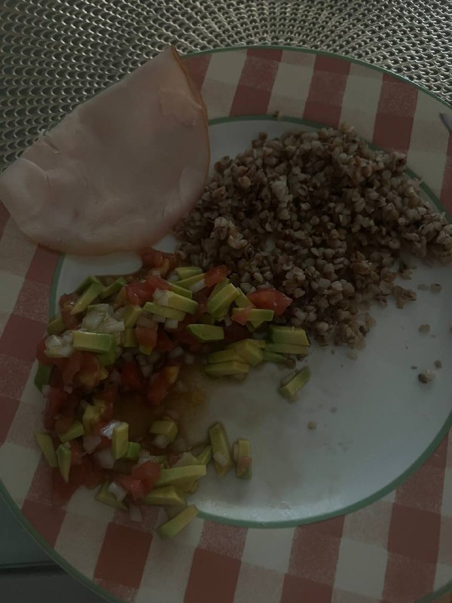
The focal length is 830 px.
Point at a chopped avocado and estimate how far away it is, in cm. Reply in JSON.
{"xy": [181, 475], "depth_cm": 38.9}
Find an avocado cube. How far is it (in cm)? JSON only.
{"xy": [220, 449], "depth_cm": 40.4}
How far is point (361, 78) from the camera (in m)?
0.45
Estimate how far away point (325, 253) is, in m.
0.42
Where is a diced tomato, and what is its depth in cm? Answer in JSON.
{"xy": [270, 300], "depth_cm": 41.3}
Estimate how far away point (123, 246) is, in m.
0.43
